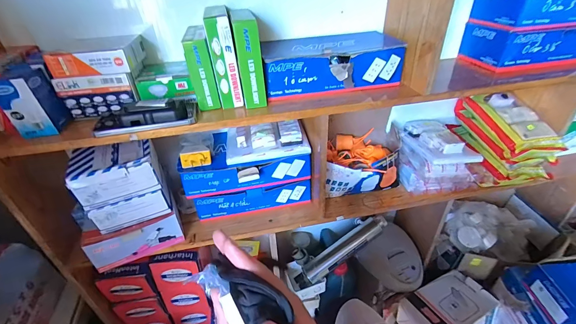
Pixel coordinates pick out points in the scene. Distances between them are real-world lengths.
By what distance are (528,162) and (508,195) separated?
0.371 meters

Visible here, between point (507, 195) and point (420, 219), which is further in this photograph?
point (507, 195)

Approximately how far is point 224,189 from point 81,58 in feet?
1.177

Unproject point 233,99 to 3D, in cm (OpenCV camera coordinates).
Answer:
(-10.3, -11.8, 53.7)

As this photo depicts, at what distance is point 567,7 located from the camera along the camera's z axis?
1.913ft

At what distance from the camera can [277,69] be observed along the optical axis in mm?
529

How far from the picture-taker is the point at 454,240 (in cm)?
89.2

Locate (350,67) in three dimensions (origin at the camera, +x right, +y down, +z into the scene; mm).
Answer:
(119, -179, 537)

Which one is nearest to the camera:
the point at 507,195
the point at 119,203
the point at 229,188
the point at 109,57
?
the point at 109,57

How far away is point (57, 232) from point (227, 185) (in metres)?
0.384

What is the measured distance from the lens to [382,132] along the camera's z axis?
82.2 cm

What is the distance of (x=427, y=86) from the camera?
0.552m

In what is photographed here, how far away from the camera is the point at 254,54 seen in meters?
0.488

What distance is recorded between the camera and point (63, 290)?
2.648 feet

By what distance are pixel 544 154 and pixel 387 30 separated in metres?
0.507

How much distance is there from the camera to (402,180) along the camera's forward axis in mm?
791

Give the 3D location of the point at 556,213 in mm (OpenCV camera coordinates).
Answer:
(968, 187, 1020)

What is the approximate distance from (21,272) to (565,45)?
138.1cm

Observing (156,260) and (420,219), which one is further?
(420,219)

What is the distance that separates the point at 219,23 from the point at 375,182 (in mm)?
519

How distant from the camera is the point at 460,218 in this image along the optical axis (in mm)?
908

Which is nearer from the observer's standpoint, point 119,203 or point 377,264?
point 119,203

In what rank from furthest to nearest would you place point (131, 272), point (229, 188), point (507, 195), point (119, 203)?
point (507, 195) → point (131, 272) → point (229, 188) → point (119, 203)
